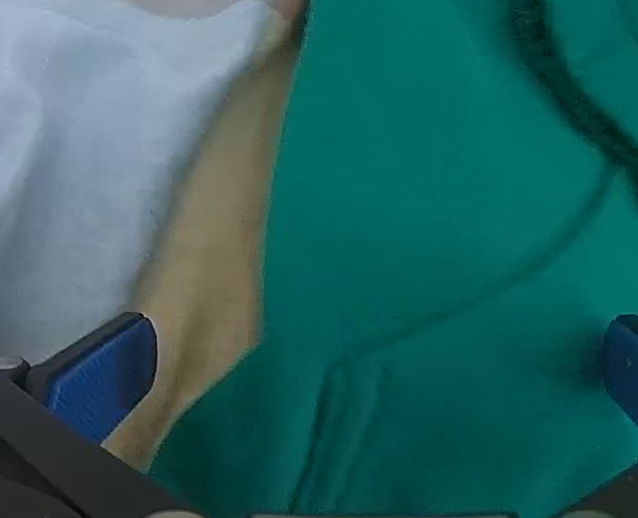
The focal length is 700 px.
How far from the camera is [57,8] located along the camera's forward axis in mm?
197

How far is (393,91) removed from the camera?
0.19 metres

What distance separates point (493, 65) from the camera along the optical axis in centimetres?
20.9

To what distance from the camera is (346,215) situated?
6.90 inches

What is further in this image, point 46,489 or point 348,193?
point 348,193

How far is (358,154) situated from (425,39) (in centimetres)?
4.7

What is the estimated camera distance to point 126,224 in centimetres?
18.3

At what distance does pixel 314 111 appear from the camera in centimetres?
18.3

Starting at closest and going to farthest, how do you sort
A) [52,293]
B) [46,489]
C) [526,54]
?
[46,489] → [52,293] → [526,54]

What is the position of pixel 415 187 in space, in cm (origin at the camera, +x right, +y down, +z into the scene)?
(2.5, -1.9, 18.3)

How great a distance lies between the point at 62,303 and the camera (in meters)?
0.17

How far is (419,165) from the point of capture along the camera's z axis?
0.19 meters

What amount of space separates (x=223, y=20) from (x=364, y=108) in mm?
58

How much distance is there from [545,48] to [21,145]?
0.16m

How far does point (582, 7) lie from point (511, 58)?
3.2 cm

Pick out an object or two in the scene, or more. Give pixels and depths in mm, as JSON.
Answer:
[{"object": "green sweatshirt", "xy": [572, 21], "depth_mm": 211}]

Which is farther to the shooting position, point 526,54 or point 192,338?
point 526,54

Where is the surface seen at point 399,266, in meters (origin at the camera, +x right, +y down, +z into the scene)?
(0.020, 0.002, 0.174)
